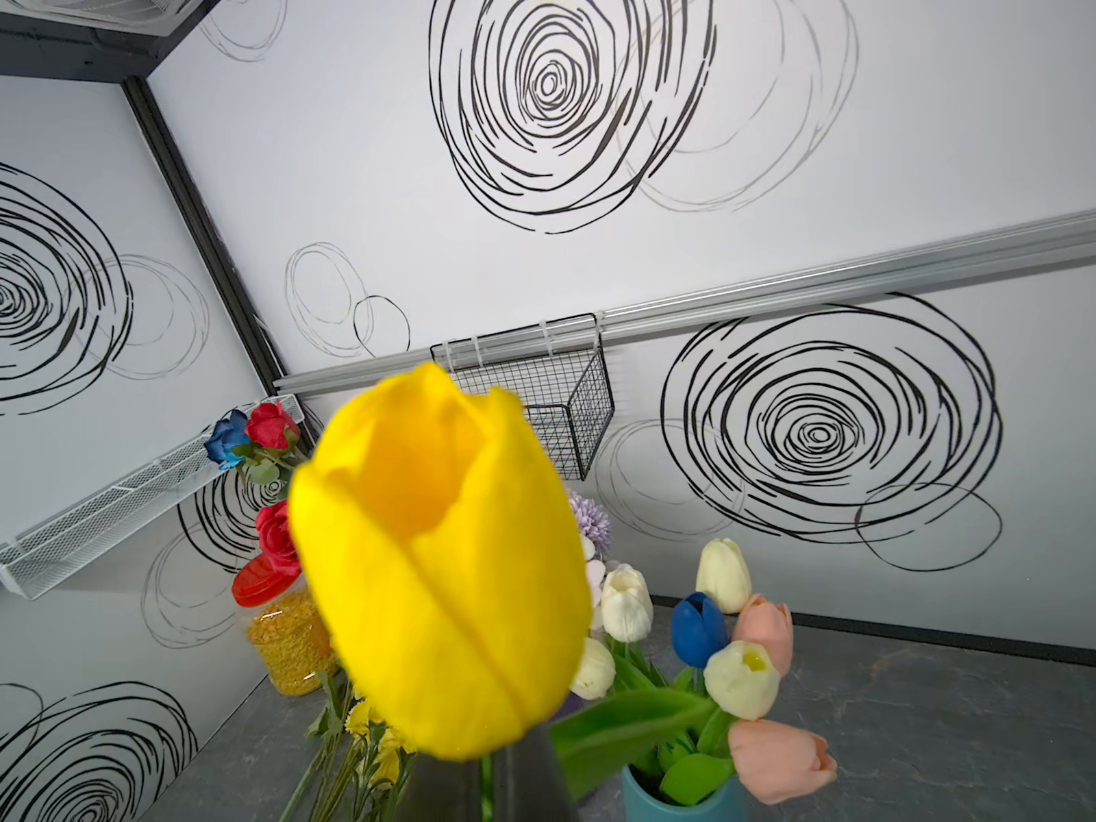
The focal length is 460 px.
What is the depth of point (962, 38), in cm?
36.8
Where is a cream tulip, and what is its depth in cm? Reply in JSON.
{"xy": [724, 572], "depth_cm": 29.8}
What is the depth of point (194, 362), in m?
0.830
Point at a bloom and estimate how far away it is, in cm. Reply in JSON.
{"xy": [783, 760], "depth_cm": 23.3}
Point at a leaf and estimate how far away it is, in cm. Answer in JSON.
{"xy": [601, 738], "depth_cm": 9.6}
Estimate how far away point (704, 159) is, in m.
0.478
